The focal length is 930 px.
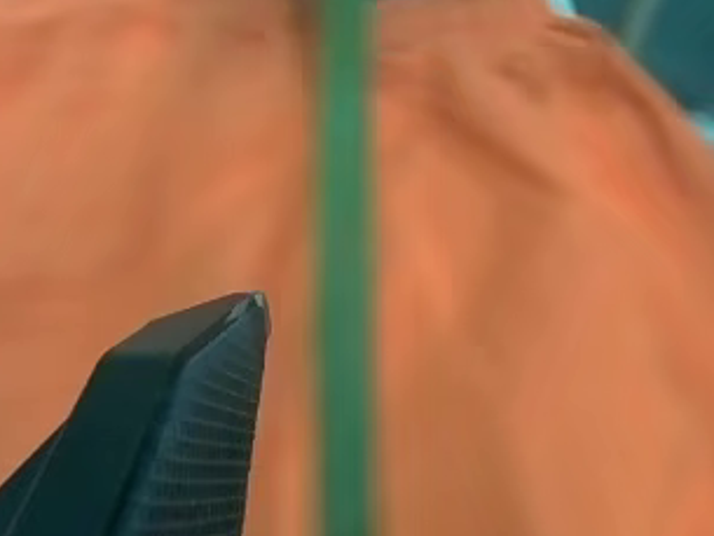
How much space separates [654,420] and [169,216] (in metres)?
0.110

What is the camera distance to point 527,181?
0.690 ft

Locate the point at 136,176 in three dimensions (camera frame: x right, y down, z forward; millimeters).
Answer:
(-48, -20, 208)

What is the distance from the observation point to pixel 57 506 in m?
0.068

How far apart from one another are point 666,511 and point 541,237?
0.063 m

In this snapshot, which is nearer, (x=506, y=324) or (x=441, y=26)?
(x=506, y=324)

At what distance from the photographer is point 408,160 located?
22.0cm

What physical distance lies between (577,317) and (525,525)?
0.047m

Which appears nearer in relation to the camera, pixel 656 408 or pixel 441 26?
pixel 656 408

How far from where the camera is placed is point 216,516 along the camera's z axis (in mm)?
85

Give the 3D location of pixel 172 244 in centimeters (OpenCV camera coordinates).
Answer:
(-3.8, -0.5, 19.9)

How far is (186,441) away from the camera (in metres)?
0.078

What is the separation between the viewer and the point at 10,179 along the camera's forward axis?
207 millimetres

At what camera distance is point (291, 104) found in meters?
0.233

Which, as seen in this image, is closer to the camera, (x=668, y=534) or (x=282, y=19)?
(x=668, y=534)

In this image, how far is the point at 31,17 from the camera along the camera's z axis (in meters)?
0.237

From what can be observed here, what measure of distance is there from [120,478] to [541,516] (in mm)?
108

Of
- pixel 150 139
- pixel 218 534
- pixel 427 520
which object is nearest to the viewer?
pixel 218 534

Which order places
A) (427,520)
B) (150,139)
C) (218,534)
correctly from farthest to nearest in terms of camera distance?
(150,139) > (427,520) > (218,534)

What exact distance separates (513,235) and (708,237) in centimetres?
5.3

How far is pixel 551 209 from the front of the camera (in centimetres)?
20.4

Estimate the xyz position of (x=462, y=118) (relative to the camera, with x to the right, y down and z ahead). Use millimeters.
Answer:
(26, -37, 228)

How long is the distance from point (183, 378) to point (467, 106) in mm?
164
